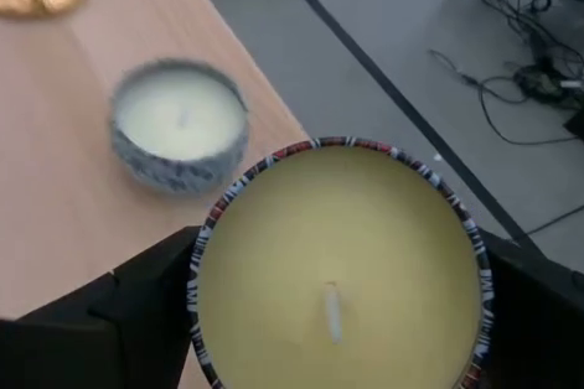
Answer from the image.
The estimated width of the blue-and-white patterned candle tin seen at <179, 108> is 0.058 meters.
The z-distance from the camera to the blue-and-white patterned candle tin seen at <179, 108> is 0.184 meters.
